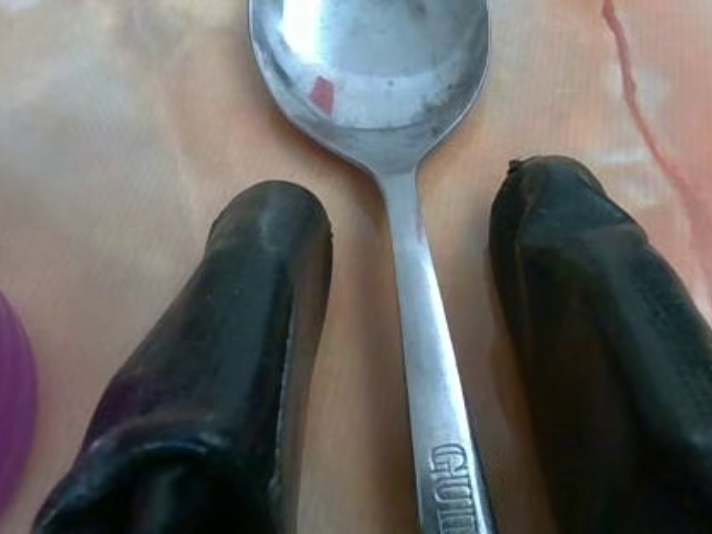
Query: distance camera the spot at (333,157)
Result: Measured from the camera, the spot at (333,157) is 11.8 centimetres away.
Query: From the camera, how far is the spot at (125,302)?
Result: The spot at (125,302) appears at a camera distance of 10.4 centimetres.
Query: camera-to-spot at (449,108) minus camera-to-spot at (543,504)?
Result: The depth offset of the spot at (449,108) relative to the spot at (543,504) is 4.1 centimetres.
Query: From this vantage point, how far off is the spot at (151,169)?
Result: The distance between the lens and the spot at (151,169) is 11.8 centimetres.
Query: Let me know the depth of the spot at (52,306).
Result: In this image, the depth of the spot at (52,306) is roughly 10.4 centimetres.
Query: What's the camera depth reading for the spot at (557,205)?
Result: The scene depth at the spot at (557,205) is 9.3 centimetres.
